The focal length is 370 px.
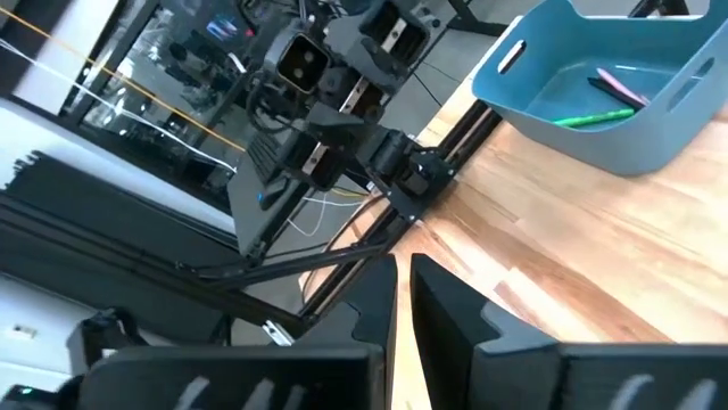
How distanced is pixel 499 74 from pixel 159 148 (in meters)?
3.634

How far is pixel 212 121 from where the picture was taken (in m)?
3.451

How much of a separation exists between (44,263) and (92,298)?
0.372 meters

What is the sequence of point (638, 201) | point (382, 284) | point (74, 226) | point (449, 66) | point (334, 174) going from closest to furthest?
point (382, 284) < point (334, 174) < point (638, 201) < point (74, 226) < point (449, 66)

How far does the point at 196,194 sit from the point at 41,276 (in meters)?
1.285

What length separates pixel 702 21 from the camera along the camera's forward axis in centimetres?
40.4

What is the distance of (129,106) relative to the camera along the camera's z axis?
330.3 cm

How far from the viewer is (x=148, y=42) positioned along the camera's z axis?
125.94 inches

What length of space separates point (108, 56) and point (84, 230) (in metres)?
3.428

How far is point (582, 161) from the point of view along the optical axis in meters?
0.499

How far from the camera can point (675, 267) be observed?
37.1 centimetres

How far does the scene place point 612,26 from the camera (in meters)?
0.506

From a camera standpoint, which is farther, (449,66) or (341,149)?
(449,66)

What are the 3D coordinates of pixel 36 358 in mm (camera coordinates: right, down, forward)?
(-2076, 947, 2276)

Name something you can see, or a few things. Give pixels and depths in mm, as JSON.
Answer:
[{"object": "pink pen", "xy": [615, 82], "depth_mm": 521}, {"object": "green pen", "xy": [606, 115], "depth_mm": 506}]

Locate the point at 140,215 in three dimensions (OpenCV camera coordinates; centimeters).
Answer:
(-186.2, 8.0, 296.7)

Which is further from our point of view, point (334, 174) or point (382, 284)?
point (334, 174)

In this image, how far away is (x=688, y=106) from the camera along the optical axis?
376mm
